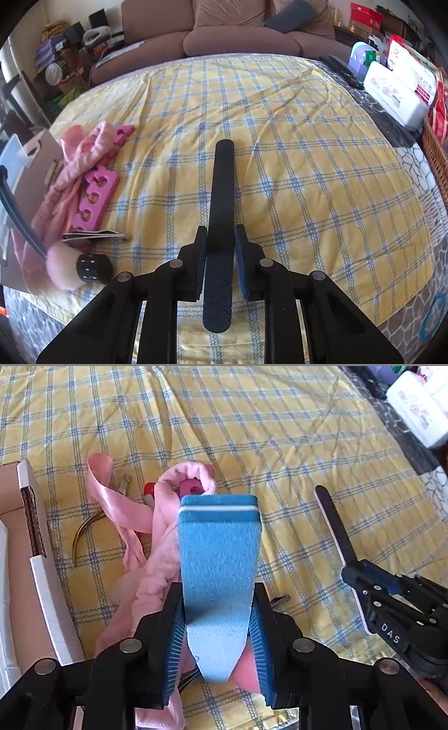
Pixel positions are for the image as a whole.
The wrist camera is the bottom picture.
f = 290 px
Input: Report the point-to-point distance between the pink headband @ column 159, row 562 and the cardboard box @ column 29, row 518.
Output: 0.102m.
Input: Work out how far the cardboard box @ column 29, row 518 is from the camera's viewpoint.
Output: 0.164m.
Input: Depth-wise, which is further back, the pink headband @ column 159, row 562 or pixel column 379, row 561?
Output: Pixel column 379, row 561.
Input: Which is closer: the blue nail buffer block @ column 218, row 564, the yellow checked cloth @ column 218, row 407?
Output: The blue nail buffer block.
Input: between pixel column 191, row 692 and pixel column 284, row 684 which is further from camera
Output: Pixel column 191, row 692.
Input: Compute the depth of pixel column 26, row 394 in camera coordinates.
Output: 0.249m.
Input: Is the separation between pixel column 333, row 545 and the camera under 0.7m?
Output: Yes.
